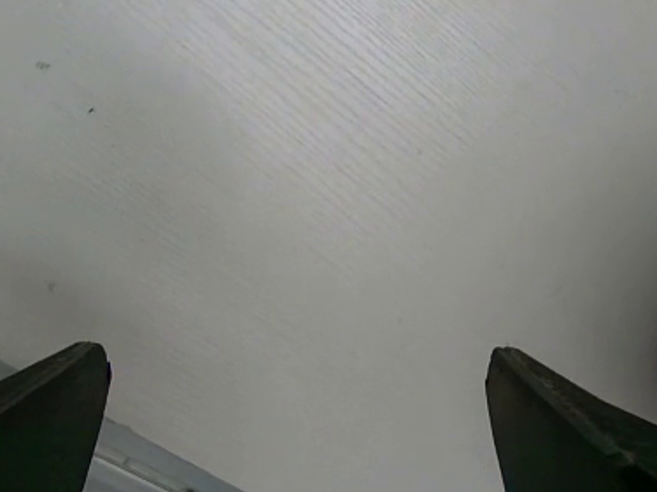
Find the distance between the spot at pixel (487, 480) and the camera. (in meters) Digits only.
0.425
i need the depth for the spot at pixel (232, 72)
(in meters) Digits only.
0.335
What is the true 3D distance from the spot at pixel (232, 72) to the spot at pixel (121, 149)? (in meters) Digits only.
0.065
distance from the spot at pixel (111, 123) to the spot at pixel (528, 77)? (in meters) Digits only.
0.216
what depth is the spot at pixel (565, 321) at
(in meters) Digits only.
0.412
